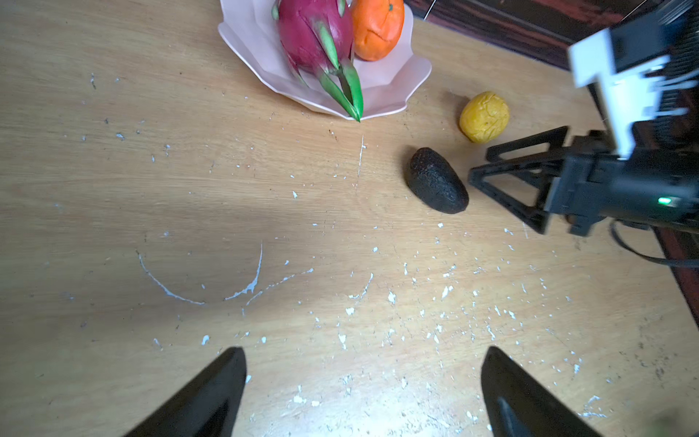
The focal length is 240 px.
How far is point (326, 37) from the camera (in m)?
0.24
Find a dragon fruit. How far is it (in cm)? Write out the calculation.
Pixel: (314, 23)
Opposite edges: (289, 64), (353, 55)
Size in pixels = √((353 - 289)² + (64 - 55)²) = 65 px
Actual size ≈ 7.0 cm
Depth = focal length × actual size / size in pixels = 240 × 7.0 / 65 = 25.8 cm
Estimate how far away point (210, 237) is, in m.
0.23
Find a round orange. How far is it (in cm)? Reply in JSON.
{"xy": [377, 15], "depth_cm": 26.9}
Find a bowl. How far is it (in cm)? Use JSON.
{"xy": [391, 78], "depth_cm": 32.6}
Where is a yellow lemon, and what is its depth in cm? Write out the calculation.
Pixel: (484, 119)
Opposite edges: (469, 102), (500, 133)
Size in pixels = √((500 - 469)² + (133 - 102)²) = 44 px
Actual size ≈ 6.5 cm
Depth = focal length × actual size / size in pixels = 240 × 6.5 / 44 = 35.5 cm
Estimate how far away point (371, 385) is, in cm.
23.6
